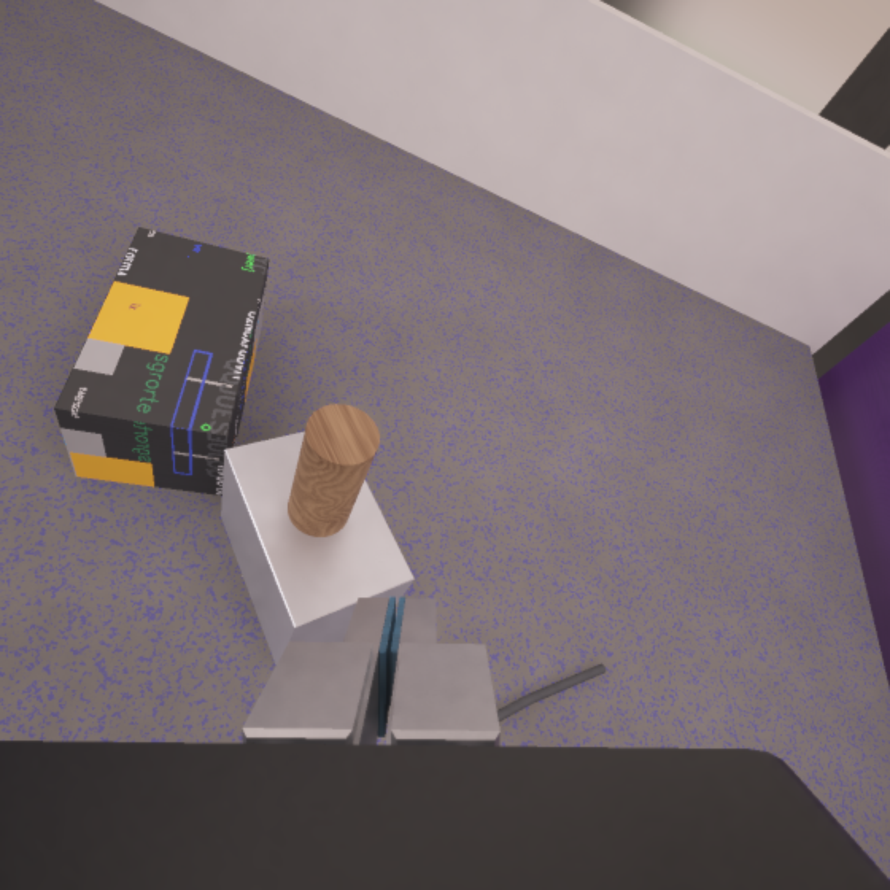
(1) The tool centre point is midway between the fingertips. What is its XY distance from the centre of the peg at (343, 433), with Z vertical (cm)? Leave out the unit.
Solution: 9.6
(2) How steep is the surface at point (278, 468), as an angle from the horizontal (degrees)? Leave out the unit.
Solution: 0
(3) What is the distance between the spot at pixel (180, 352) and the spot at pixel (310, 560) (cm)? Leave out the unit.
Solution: 15.0
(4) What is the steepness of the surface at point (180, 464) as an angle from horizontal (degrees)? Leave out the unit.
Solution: 90
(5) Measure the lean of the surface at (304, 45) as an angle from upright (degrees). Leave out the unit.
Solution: 0
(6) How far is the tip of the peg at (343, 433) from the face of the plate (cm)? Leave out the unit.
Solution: 6.8
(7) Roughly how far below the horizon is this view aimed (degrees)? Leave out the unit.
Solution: 50
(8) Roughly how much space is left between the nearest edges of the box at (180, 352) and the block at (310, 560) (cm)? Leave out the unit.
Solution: 1.3
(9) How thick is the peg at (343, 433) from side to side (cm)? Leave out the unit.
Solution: 3.2
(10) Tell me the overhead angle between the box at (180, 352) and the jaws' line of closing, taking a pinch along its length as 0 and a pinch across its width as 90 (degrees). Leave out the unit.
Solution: 88
